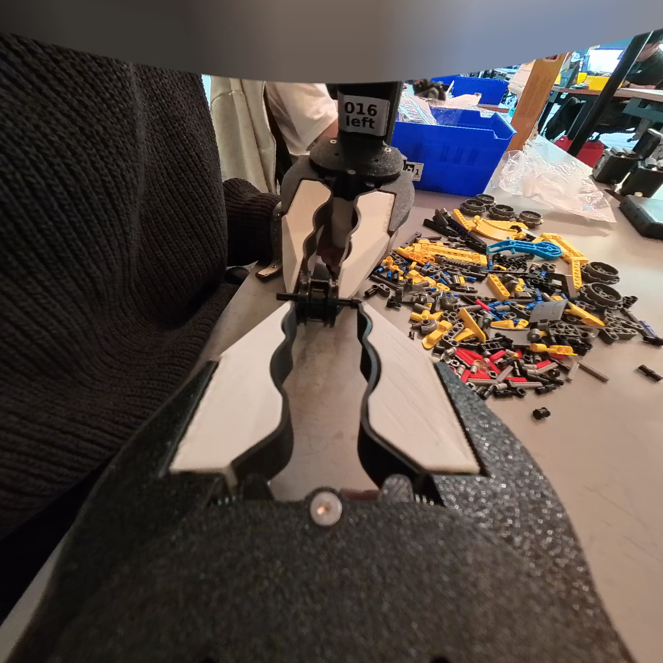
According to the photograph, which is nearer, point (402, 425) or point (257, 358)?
point (402, 425)

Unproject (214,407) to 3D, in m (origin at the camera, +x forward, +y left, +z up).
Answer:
(0.077, 0.032, -0.021)

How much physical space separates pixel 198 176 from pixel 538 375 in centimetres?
31.0

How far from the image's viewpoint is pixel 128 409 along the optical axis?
0.167 metres

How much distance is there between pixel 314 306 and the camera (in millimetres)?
145

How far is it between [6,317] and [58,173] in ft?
0.205

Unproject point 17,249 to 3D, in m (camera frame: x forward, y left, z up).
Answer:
(0.109, 0.123, 0.032)

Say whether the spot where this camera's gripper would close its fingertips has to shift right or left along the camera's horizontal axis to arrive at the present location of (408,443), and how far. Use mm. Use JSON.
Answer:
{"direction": "right", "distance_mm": 19}

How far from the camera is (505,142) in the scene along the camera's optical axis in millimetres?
440

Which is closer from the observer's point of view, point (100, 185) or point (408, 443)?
point (408, 443)

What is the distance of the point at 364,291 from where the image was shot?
302 mm

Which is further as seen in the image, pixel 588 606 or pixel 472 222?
pixel 472 222

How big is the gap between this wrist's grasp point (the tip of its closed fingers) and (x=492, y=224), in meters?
0.380

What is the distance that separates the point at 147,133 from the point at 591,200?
653 mm

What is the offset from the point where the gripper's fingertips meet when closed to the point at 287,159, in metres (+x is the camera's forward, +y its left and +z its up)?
(0.771, 0.145, 0.557)

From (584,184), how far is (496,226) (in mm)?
268

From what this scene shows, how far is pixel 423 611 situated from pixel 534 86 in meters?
1.036

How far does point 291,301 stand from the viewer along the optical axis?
140mm

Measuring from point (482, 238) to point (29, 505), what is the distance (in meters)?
0.498

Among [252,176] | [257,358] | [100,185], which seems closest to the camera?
[257,358]

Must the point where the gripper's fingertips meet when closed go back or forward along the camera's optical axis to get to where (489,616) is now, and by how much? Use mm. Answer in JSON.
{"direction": "back", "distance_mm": 113}

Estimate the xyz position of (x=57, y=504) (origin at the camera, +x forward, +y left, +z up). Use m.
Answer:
(0.152, 0.150, -0.095)

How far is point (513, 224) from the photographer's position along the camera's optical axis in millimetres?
404

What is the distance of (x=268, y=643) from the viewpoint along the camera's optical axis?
0.038 meters

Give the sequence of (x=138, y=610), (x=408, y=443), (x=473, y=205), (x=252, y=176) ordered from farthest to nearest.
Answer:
(x=252, y=176)
(x=473, y=205)
(x=408, y=443)
(x=138, y=610)

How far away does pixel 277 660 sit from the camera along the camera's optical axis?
37 millimetres

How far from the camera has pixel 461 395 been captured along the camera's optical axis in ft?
0.268
